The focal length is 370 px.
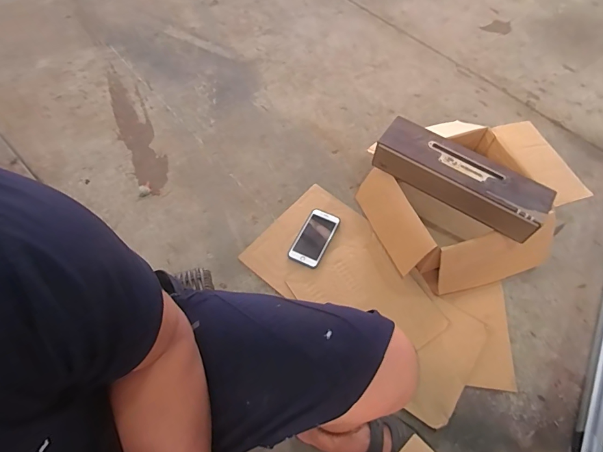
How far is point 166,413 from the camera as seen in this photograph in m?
0.358

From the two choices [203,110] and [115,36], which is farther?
[115,36]

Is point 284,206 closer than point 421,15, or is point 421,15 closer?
point 284,206

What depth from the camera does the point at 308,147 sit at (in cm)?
109.8

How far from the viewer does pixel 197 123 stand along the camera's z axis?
1.149 metres

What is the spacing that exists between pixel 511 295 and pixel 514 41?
1.048 m

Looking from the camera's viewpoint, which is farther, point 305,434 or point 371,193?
point 371,193

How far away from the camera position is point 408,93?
1.217 meters

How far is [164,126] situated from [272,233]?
0.509m

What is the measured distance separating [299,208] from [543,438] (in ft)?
2.403

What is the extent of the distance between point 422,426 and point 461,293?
0.308 metres

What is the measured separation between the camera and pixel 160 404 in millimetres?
359

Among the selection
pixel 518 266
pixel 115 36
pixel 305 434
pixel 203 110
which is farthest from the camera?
pixel 115 36

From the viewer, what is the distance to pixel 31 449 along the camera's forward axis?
0.773ft

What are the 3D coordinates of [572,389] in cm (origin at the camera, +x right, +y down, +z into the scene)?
(59.3, 35.8, 79.4)

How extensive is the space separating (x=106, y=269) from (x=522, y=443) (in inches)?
33.79

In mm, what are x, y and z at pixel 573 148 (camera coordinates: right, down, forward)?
(854, -244, 1140)

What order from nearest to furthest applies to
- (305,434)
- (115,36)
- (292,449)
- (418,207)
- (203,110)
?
(305,434) < (292,449) < (418,207) < (203,110) < (115,36)

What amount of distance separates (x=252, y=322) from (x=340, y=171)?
72.6 cm

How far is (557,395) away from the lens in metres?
0.784

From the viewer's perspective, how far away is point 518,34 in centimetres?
140.8

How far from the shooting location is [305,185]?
1.037 meters

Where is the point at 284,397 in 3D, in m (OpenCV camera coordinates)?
(-0.014, 0.154, 0.336)
